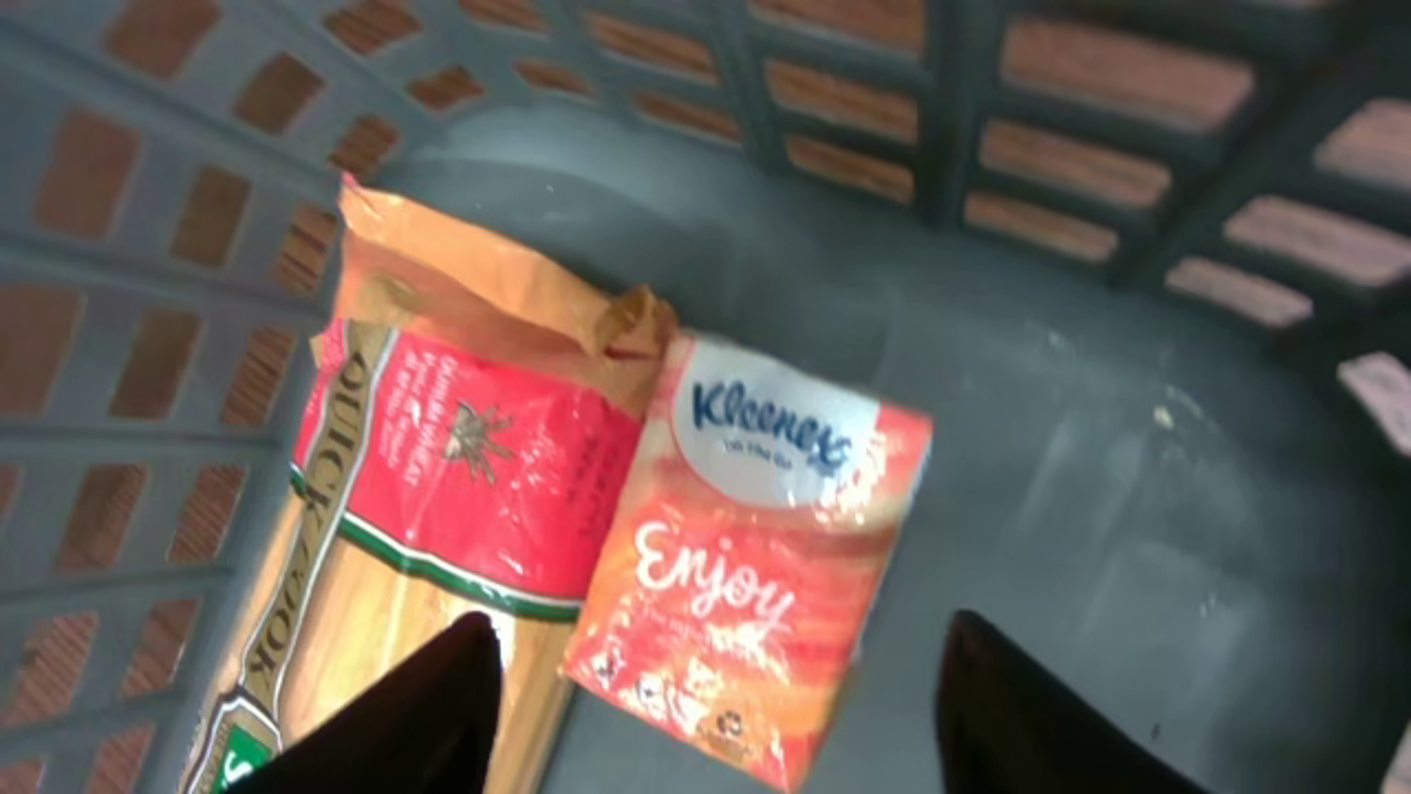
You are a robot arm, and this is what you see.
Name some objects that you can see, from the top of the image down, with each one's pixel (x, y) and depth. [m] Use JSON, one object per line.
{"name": "gray plastic basket", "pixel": [847, 192], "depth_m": 0.154}
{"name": "orange Kleenex tissue pack", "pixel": [763, 506], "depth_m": 0.141}

